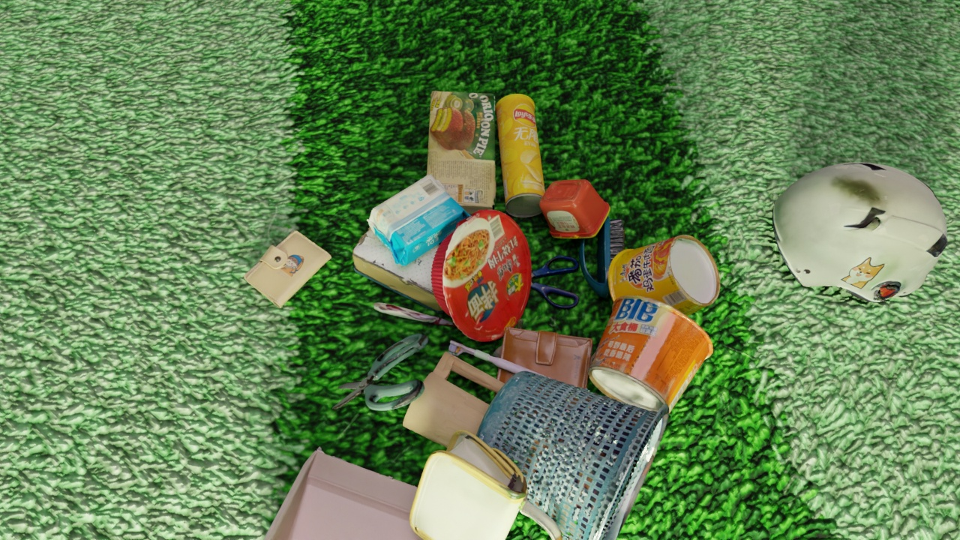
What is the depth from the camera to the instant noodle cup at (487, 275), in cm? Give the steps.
Edge pixels: (481, 209), (481, 341)
Real size across the line of sight ≈ 19.5 cm
Size in pixels = 341 - 209 = 132 px
Focal length ≈ 690 px
Depth = focal length · real size / size in pixels = 690 · 19.5 / 132 = 101.9 cm
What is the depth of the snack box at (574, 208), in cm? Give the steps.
Edge pixels: (540, 207), (610, 207)
Real size across the line of sight ≈ 11.1 cm
Size in pixels = 610 - 540 = 70 px
Depth = focal length · real size / size in pixels = 690 · 11.1 / 70 = 109.4 cm
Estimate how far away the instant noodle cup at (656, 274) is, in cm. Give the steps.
Edge pixels: (607, 274), (719, 274)
Real size across the line of sight ≈ 16.6 cm
Size in pixels = 719 - 607 = 112 px
Depth = focal length · real size / size in pixels = 690 · 16.6 / 112 = 102.3 cm
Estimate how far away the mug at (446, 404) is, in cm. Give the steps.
Edge pixels: (472, 366), (431, 440)
Real size across the line of sight ≈ 11.8 cm
Size in pixels = √((472 - 431)² + (440 - 366)²) = 85 px
Depth = focal length · real size / size in pixels = 690 · 11.8 / 85 = 95.8 cm
